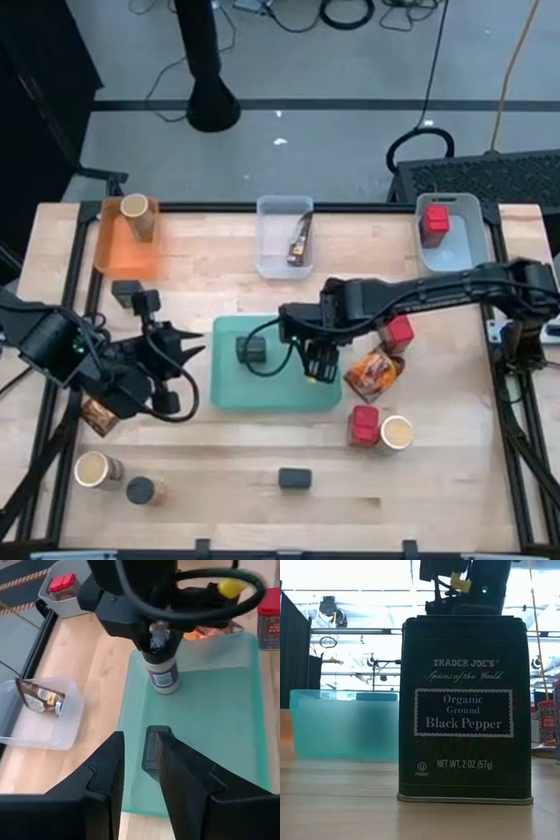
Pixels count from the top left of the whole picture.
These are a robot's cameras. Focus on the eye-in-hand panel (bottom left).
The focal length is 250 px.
The dark-capped jar at column 164, row 675 is positioned to the gripper's right.
In the pointing direction, the distance still to close between the jaws and the dark-capped jar at column 164, row 675 is 277 mm.
